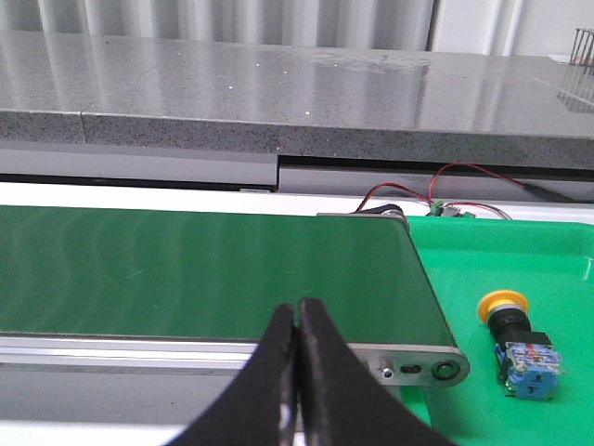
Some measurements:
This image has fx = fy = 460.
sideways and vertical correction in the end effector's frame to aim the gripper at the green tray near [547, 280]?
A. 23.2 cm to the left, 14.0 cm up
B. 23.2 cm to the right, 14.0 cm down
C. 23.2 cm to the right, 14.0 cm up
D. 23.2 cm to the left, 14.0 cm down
B.
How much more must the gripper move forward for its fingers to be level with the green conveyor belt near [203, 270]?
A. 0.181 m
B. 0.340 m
A.
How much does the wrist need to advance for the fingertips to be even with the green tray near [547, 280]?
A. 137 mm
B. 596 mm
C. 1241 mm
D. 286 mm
D.
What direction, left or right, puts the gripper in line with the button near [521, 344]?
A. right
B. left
A.
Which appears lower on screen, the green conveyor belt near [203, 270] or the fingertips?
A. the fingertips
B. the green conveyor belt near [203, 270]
A.
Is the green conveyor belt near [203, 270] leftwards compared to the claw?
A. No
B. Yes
B.
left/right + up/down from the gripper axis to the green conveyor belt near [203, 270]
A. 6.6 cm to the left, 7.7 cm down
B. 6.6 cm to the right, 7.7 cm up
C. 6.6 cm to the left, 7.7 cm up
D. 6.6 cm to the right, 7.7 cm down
A.
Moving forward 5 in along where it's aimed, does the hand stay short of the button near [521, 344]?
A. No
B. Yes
B.
